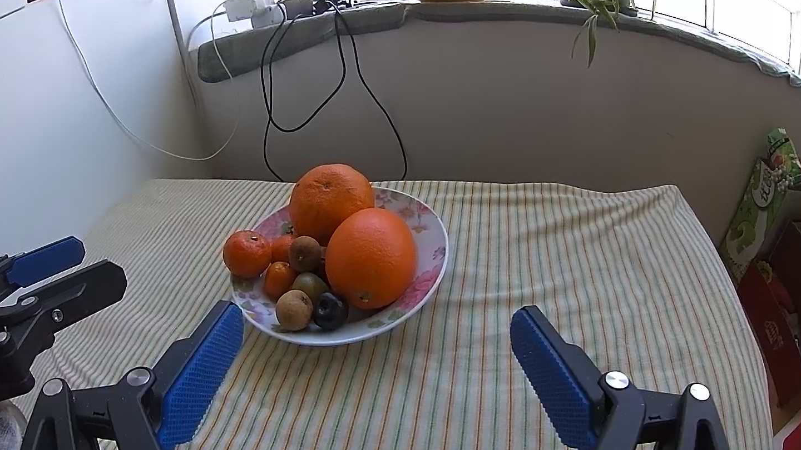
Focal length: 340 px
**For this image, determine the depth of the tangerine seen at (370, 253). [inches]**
8.4 in

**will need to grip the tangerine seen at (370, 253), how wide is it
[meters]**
0.062 m

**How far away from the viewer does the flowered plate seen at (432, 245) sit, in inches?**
10.3 in

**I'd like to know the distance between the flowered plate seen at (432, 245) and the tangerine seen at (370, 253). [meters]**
0.067 m

